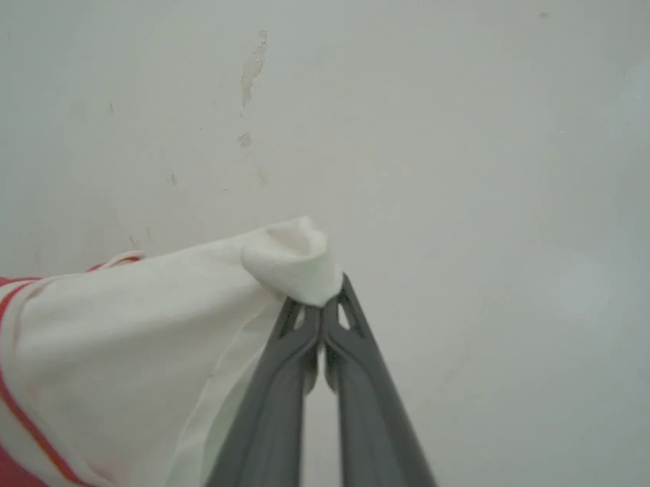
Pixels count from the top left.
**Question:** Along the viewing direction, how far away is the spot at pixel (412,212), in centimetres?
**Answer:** The spot at pixel (412,212) lies at roughly 37.9 cm from the camera.

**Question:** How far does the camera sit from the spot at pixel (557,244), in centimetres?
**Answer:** Relative to the camera, the spot at pixel (557,244) sits at a depth of 35.4 cm.

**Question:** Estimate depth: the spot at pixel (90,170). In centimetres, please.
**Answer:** The z-distance from the camera to the spot at pixel (90,170) is 45.3 cm.

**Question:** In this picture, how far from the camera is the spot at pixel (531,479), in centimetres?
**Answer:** The spot at pixel (531,479) appears at a camera distance of 37.3 cm.

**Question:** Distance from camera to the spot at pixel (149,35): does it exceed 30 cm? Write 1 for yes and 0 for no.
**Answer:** 1

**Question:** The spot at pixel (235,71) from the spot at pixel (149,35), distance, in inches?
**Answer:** A string stretched from the spot at pixel (235,71) to the spot at pixel (149,35) would measure 4.6 in.

